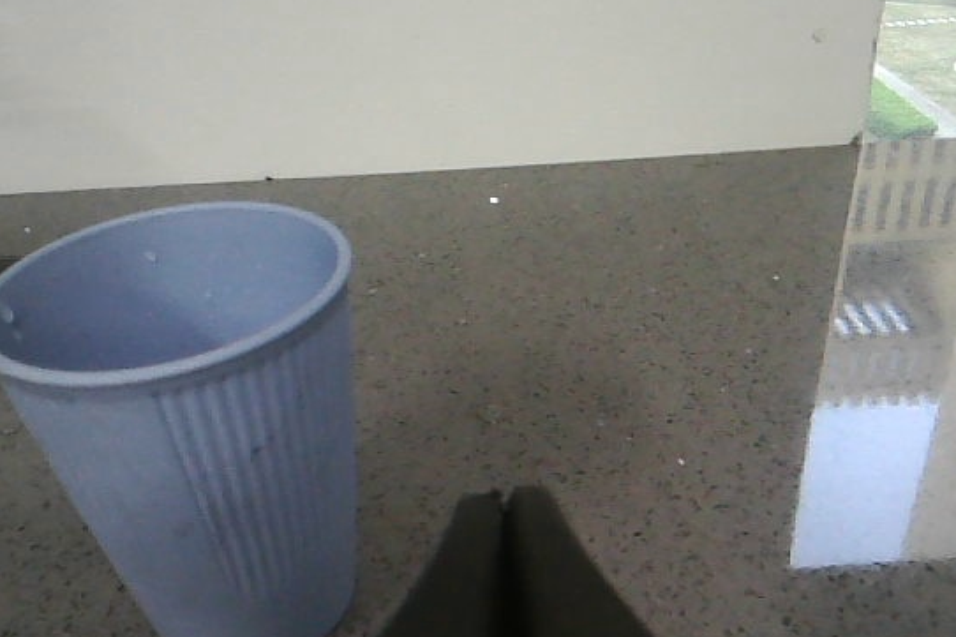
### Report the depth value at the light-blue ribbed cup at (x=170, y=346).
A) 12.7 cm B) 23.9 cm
B)

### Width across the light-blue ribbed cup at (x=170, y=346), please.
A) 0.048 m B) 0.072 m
B)

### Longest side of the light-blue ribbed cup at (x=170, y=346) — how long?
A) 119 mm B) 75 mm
A)

